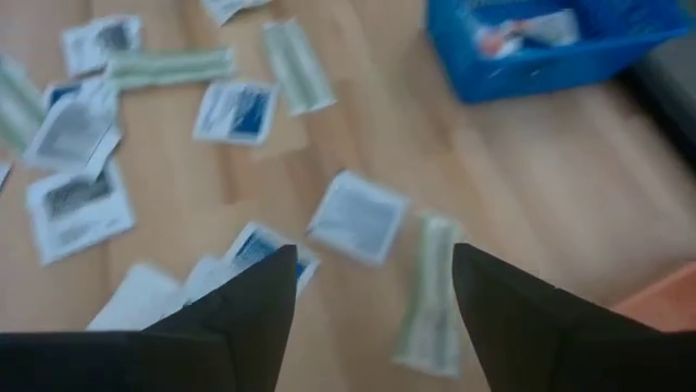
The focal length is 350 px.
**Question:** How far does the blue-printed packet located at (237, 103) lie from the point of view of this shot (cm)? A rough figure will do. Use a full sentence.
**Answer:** The blue-printed packet located at (237, 103) is at a depth of 25 cm.

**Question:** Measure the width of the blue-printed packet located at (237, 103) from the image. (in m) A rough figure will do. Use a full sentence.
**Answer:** A grasp on the blue-printed packet located at (237, 103) requires a jaw opening of about 0.05 m.

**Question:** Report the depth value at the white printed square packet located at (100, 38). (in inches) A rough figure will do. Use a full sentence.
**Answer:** The camera is separated from the white printed square packet located at (100, 38) by 10 in.

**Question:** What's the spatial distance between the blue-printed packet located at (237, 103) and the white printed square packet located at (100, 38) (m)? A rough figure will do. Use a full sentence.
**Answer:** In the real scene, the blue-printed packet located at (237, 103) and the white printed square packet located at (100, 38) are separated by 0.12 m, point to point.

